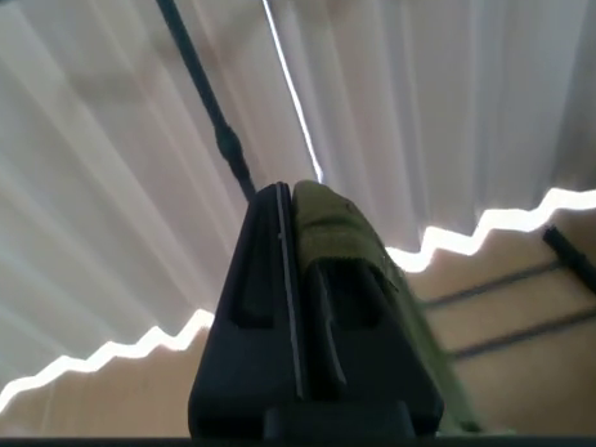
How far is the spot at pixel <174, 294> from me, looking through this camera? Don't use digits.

One hundred thirty centimetres.

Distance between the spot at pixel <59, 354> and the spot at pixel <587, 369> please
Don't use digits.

One hundred fifty-four centimetres.

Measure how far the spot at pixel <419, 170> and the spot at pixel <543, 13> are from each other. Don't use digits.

Forty centimetres.

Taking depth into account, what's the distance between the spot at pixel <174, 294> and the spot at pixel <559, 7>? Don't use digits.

One hundred eighteen centimetres.

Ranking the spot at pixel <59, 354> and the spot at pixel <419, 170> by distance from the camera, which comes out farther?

The spot at pixel <59, 354>.

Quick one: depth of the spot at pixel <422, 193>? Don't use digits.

One hundred sixteen centimetres.

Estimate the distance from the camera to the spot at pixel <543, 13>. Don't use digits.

Eighty-seven centimetres.

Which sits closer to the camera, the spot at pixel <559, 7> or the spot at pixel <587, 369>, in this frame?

The spot at pixel <559, 7>.

